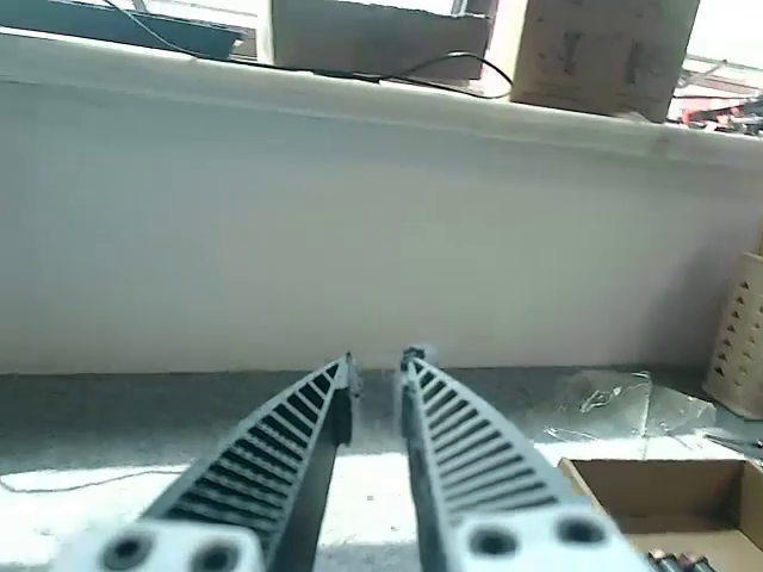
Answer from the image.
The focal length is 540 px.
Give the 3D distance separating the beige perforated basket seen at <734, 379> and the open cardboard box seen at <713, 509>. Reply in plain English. Estimated: 0.201 metres.
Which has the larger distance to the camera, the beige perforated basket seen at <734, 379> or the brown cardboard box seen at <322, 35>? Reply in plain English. It would be the beige perforated basket.
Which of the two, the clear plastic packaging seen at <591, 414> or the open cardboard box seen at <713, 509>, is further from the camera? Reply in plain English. the clear plastic packaging
